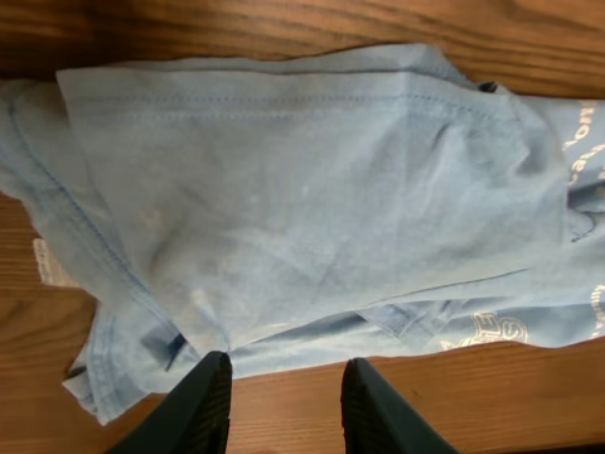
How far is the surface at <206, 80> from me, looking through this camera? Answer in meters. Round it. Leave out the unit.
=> 0.15
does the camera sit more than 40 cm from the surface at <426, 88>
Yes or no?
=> No
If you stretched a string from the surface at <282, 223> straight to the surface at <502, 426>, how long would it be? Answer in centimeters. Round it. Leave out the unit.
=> 31
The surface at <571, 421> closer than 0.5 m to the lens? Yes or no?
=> Yes
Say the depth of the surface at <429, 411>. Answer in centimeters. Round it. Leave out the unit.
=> 32
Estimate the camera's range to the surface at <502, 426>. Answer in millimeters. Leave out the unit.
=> 356
